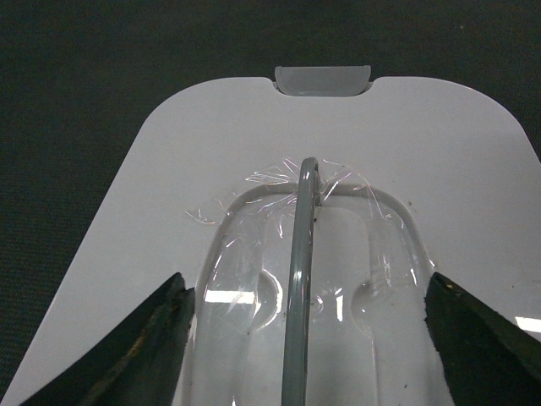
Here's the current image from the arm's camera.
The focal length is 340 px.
Which of the two, the point at (x=281, y=275) or the point at (x=378, y=97), is further from the camera?
Looking at the point at (x=281, y=275) and the point at (x=378, y=97), the one further back is the point at (x=378, y=97).
Tell me whether the point at (x=88, y=250) is closer to the camera than the point at (x=111, y=340).
No.
Give me the range from the camera to the point at (x=499, y=339).
The camera is separated from the point at (x=499, y=339) by 7.0 cm.
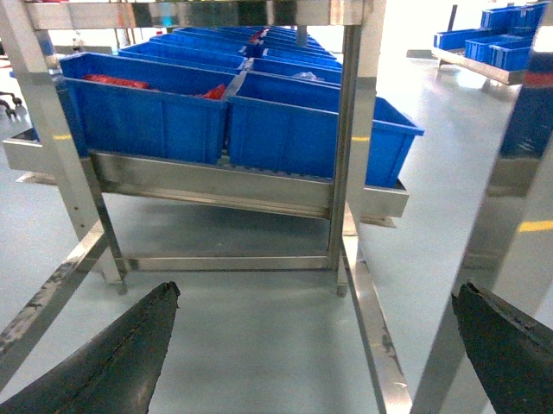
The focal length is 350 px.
Which of the two, the point at (x=30, y=116) or the point at (x=117, y=347), is further from the camera?
Looking at the point at (x=30, y=116) and the point at (x=117, y=347), the one further back is the point at (x=30, y=116).
Tell me whether the point at (x=372, y=26) is closer to the camera than the point at (x=168, y=189).
Yes.
Give me the range from the camera to the point at (x=159, y=169).
The camera is separated from the point at (x=159, y=169) by 82.6 cm.
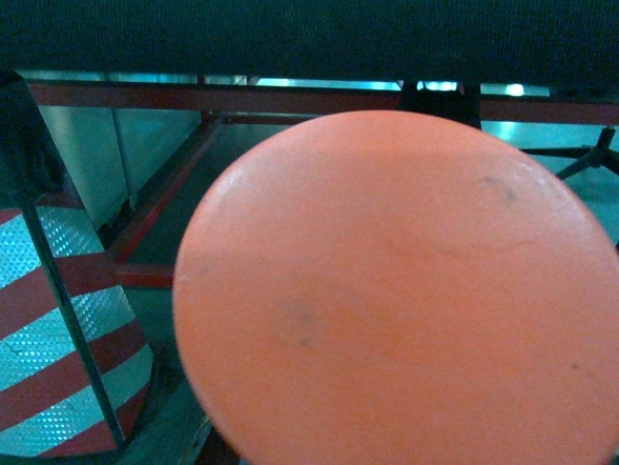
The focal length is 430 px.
Which of the two, the point at (x=298, y=342) or the point at (x=8, y=275), is further from the camera?
Looking at the point at (x=298, y=342) and the point at (x=8, y=275), the one further back is the point at (x=8, y=275).
Tell me whether the point at (x=14, y=251) is closer to the camera than the point at (x=3, y=428).
Yes.
Give me the range from the camera to the point at (x=28, y=167).
The camera is separated from the point at (x=28, y=167) by 49.1 cm.
